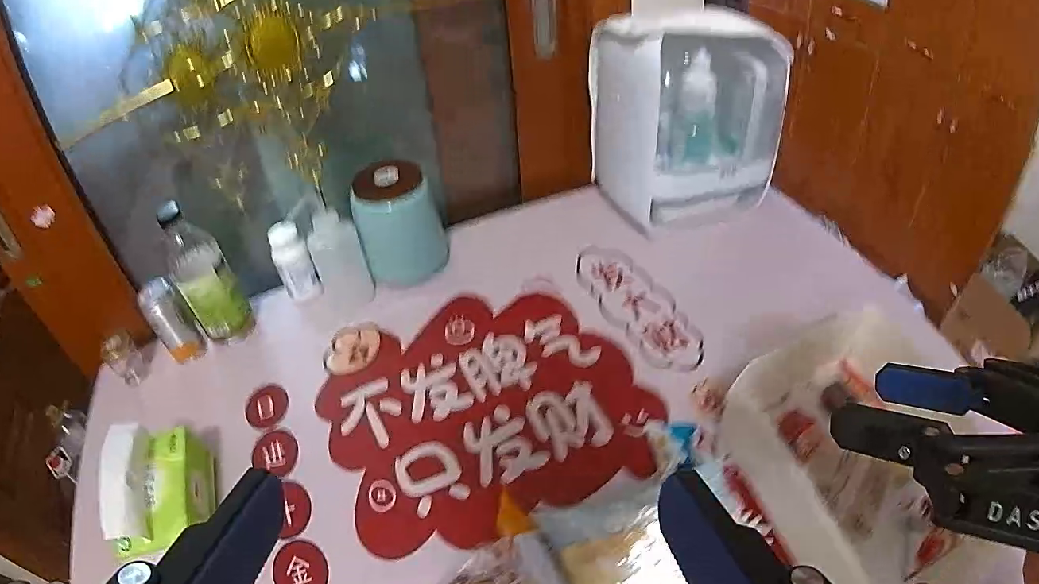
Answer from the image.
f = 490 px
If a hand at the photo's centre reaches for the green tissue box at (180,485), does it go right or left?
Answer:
Left.
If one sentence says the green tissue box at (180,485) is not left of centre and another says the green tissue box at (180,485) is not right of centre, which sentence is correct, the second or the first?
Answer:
The second.
